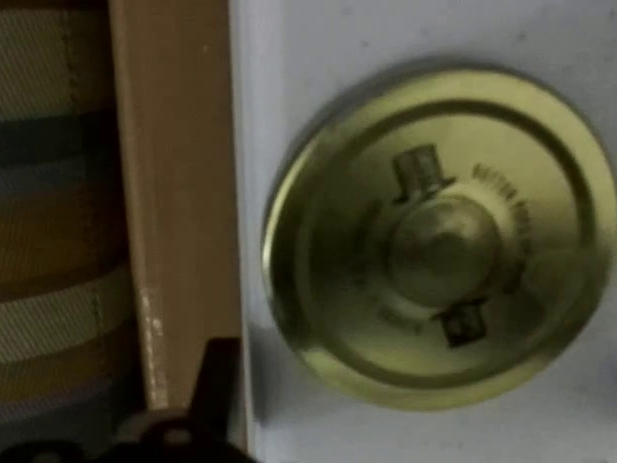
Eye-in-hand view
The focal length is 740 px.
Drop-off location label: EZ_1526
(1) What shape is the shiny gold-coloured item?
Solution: Round
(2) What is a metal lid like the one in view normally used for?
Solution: Closing a jar
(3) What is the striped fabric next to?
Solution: A brown wooden-looking strip
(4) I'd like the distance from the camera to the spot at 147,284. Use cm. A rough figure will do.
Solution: 19
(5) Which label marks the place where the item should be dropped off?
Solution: EZ_1526
